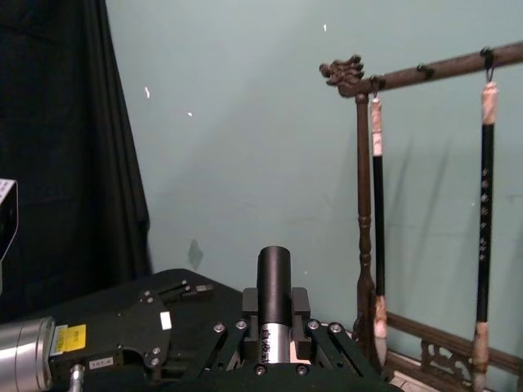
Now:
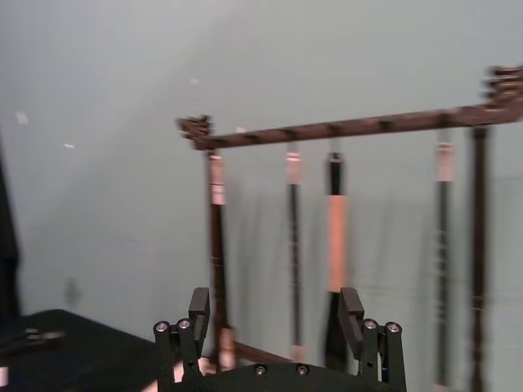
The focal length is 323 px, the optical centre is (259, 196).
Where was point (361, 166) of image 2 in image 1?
out of view
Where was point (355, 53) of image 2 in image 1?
out of view
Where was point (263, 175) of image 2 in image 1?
[437, 116]
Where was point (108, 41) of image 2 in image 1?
out of view
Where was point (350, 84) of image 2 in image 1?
out of view
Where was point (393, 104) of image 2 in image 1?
out of view
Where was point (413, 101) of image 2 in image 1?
out of view
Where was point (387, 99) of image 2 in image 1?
out of view
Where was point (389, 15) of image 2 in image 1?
out of view
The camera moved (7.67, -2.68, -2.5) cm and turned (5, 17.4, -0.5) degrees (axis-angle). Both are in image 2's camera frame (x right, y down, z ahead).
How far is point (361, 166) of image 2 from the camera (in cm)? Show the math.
Match in image 1: out of view, so can't triangulate
Estimated depth ≈ 36.8 cm
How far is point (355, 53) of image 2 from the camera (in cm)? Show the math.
Match in image 1: out of view, so can't triangulate
Estimated depth ≈ 36.5 cm
